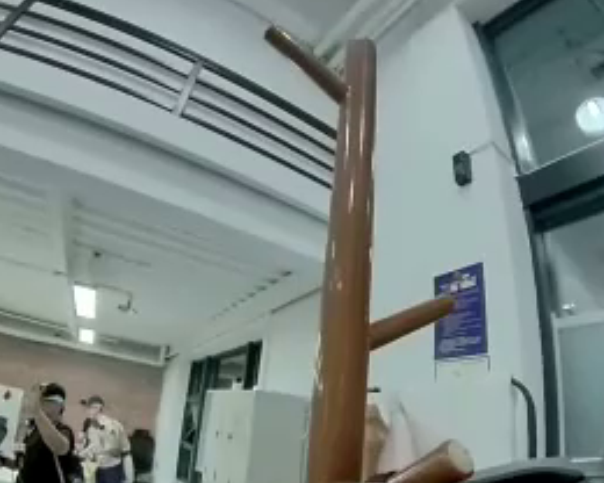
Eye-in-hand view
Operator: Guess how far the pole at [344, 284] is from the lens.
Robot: Around 23.7 cm.
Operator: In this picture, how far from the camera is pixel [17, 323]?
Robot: I'd estimate 450.9 cm.
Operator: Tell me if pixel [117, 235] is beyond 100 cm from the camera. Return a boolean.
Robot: True
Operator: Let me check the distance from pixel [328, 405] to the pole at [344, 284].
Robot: My estimate is 8.2 cm.
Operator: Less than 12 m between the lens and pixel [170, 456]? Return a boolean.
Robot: True
